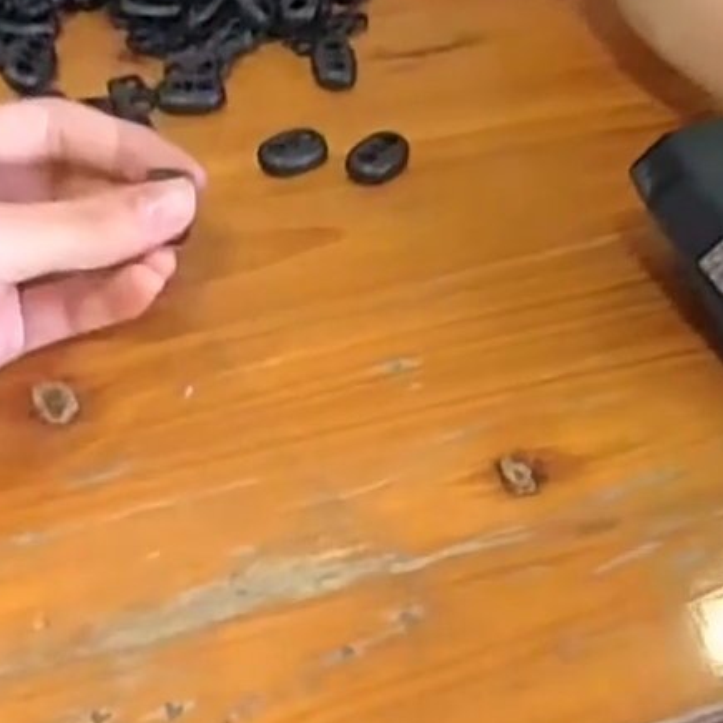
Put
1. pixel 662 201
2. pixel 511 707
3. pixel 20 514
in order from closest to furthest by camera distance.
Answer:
pixel 511 707, pixel 20 514, pixel 662 201

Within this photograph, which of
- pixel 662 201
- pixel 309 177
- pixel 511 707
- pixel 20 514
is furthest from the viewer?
pixel 309 177

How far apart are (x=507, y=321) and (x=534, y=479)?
0.166 feet

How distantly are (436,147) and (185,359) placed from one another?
0.370 ft

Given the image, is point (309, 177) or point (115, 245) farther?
point (309, 177)

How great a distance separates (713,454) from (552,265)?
0.07m

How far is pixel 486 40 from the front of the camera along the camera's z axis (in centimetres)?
36.8

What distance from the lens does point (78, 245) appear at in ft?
0.79

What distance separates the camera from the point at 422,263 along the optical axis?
11.90 inches

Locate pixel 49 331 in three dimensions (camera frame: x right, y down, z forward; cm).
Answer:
(-8.0, -0.7, 26.6)

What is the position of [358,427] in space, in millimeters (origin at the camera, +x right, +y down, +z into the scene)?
(-1, 17, 266)

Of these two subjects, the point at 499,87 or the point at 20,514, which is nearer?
the point at 20,514

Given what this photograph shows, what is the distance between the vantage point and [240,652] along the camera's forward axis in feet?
0.74

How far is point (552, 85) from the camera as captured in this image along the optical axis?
352mm

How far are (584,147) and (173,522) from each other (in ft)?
0.58

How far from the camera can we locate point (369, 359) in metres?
0.28

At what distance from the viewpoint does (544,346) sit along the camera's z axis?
0.28 m

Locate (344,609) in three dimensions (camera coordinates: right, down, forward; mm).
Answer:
(-4, 56, 234)

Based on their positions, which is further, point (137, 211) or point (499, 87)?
point (499, 87)

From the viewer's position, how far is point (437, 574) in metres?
0.24

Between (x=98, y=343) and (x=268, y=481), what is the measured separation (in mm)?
62

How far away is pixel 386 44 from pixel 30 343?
173 millimetres

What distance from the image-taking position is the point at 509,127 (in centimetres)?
33.7
